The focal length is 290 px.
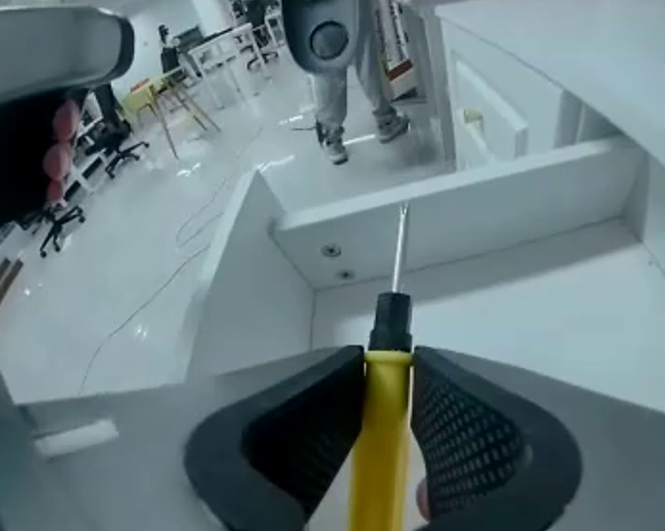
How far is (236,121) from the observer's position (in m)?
2.649

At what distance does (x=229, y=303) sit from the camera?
0.526ft

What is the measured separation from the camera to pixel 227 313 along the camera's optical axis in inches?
6.21

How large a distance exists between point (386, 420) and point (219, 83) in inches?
155.90

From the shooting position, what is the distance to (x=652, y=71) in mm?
87

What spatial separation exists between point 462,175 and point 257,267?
5.74 inches

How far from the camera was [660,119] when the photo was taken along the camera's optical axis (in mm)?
70

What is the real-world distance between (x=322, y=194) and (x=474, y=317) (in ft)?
4.554

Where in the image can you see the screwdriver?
(374, 489)

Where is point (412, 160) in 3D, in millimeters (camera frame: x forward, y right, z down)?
(1409, 414, -553)

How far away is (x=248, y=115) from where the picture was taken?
2.630 metres

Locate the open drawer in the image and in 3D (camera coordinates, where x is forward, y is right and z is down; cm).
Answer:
(568, 319), at (16.4, 16.2, 4.5)

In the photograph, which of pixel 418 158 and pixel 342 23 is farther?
pixel 418 158

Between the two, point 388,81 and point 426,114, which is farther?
point 426,114

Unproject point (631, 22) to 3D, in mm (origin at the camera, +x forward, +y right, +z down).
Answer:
(134, 309, -253)

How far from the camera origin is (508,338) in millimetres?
179

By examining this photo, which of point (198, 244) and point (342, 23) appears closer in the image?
point (342, 23)

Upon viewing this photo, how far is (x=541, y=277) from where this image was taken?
0.186 m

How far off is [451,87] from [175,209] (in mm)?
2055
